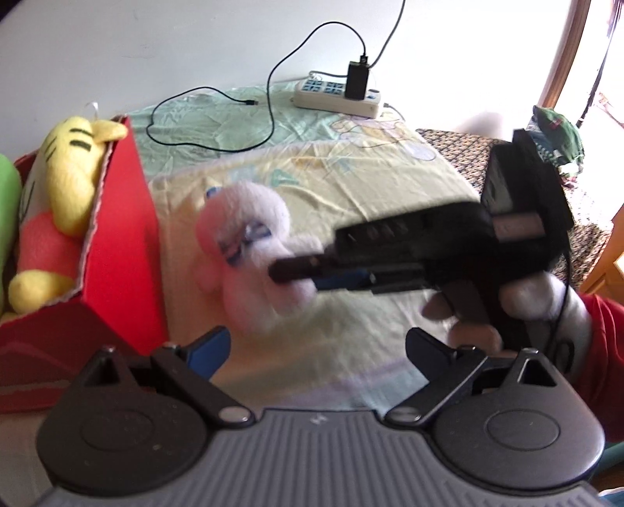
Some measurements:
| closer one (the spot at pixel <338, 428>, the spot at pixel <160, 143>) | the spot at pixel <338, 428> |
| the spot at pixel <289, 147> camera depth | 38 cm |
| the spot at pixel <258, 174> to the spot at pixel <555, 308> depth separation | 22 cm |
